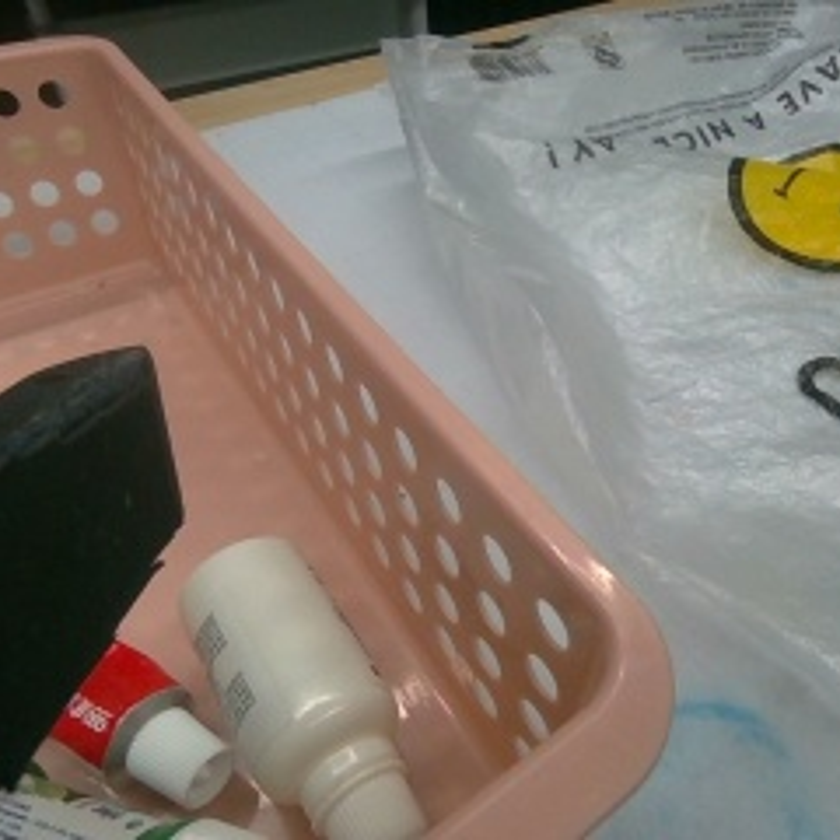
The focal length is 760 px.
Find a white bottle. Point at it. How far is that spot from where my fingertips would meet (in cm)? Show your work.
Where the fingertips would meet: pixel (548, 387), depth ≈ 10.8 cm
White bottle: pixel (299, 691), depth ≈ 14.6 cm
Ahead = object depth - fingertip depth = 14.6 - 10.8 = 3.8 cm
Right of the fingertips ≈ -4.6 cm
Down from the fingertips ≈ 5.7 cm
Total distance = sqrt(ahead^2 + right^2 + down^2) = sqrt(3.8^2 + (-4.6)^2 + 5.7^2) = 8.3 cm
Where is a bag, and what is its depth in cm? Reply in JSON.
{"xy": [775, 197], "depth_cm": 32.3}
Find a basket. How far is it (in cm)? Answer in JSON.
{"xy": [78, 239], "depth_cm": 28.0}
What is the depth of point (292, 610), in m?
0.16
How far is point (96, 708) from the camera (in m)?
0.16
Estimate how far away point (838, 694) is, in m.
0.18
